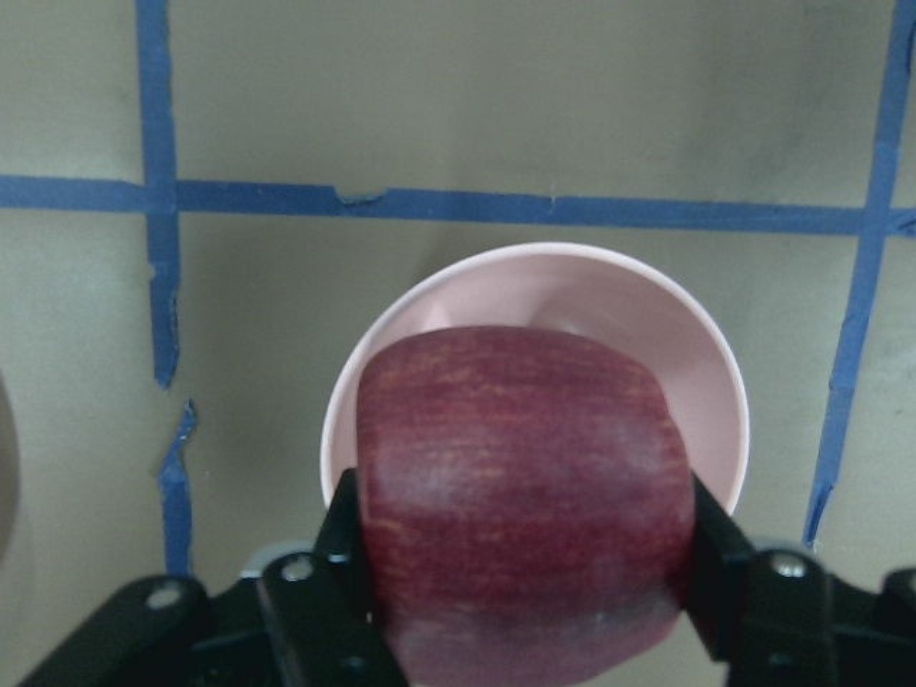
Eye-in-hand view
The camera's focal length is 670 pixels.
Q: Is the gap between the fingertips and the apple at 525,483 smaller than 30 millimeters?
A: no
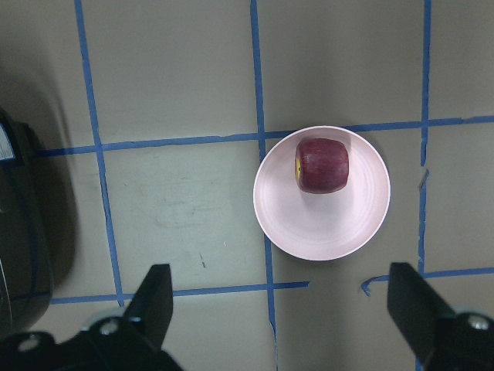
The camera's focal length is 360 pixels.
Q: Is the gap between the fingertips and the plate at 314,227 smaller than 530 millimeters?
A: yes
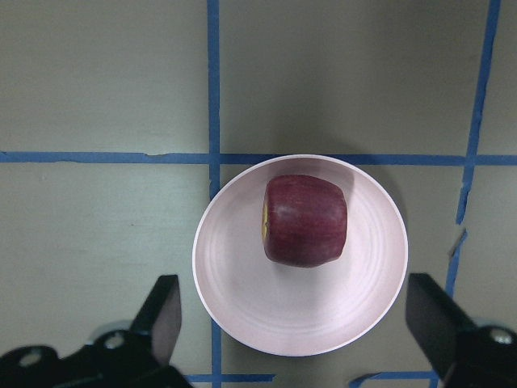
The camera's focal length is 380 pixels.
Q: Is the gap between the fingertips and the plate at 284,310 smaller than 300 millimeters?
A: yes
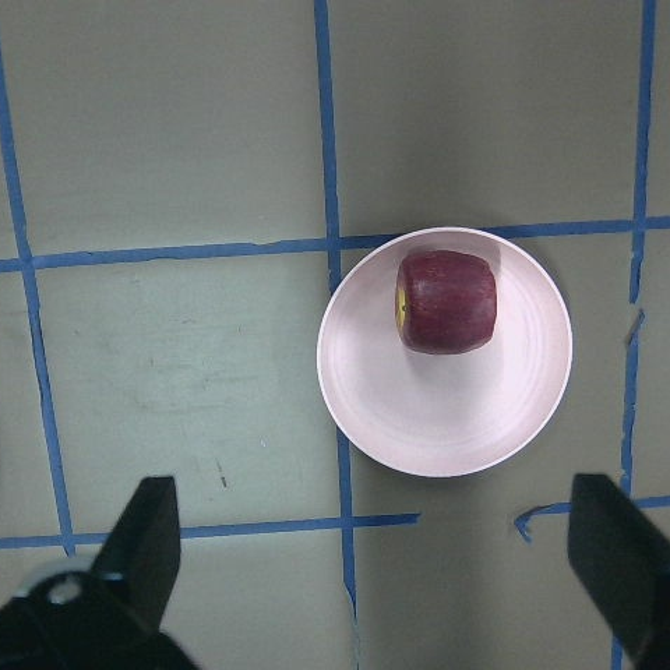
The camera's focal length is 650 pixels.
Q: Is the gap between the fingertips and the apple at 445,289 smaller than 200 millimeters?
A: no
